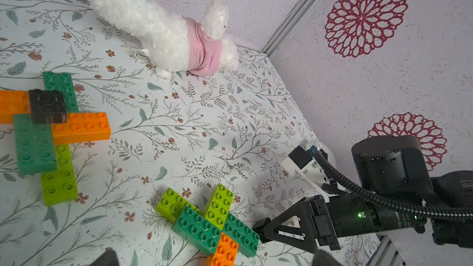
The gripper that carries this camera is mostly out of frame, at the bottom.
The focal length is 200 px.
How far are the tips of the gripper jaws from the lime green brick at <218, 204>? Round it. ~22 centimetres
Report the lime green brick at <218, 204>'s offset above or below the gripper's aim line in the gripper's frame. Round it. 13 centimetres down
